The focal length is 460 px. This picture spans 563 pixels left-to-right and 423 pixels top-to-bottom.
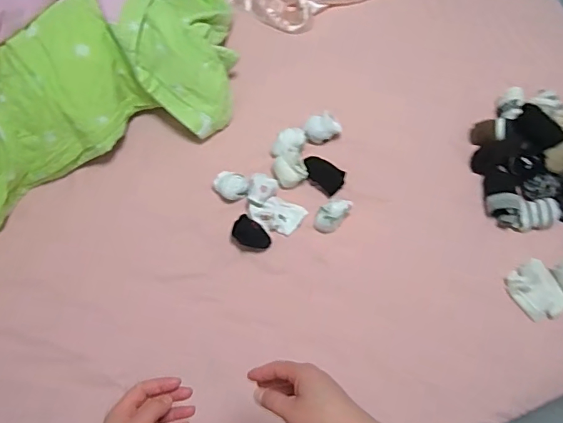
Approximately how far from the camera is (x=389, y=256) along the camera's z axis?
0.947 meters

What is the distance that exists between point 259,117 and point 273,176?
0.146 m

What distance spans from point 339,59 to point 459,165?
0.376 metres

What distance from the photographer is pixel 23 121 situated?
864 mm

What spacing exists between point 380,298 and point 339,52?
0.587 meters

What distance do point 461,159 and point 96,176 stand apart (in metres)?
0.789

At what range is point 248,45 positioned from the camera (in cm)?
108.5

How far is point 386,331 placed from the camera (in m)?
0.930

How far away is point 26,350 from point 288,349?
1.661 feet

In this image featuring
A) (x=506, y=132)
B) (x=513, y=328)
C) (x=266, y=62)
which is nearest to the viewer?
(x=513, y=328)

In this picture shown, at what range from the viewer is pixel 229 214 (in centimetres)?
94.2

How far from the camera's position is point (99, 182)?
994mm

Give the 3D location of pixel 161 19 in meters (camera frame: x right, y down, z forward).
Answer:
(-0.229, -0.366, 0.886)

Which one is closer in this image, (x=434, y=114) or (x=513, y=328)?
(x=513, y=328)

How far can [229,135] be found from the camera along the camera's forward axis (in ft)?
3.300

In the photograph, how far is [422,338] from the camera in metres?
0.906

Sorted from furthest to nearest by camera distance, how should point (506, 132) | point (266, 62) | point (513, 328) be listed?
1. point (266, 62)
2. point (506, 132)
3. point (513, 328)

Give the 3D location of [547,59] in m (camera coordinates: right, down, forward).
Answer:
(0.622, -0.355, 1.071)

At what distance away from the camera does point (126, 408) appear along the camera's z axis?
0.503 metres

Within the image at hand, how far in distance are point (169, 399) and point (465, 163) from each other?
77.8 centimetres

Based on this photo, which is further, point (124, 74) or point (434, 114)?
point (434, 114)

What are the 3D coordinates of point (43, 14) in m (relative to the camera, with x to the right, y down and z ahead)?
(-0.448, -0.371, 0.879)

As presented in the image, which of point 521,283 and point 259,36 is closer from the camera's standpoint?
point 521,283
